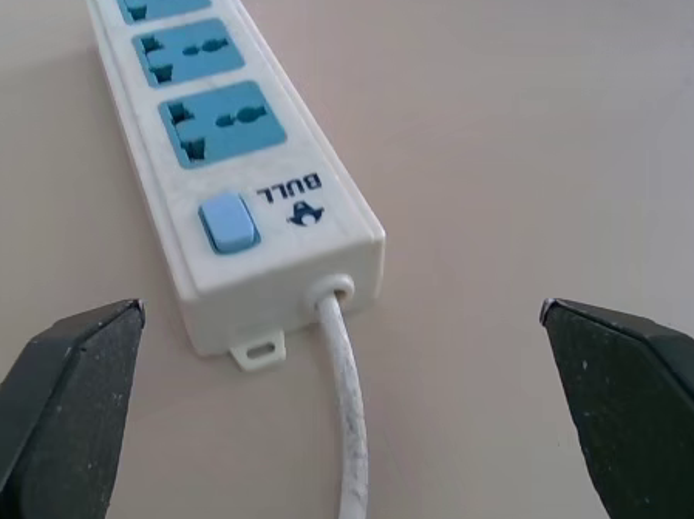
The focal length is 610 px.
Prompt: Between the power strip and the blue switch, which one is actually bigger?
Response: power strip

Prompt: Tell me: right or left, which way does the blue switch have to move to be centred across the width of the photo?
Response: right

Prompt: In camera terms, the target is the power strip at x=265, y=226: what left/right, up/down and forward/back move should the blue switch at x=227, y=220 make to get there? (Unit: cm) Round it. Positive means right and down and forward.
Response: (+1, +0, +0)

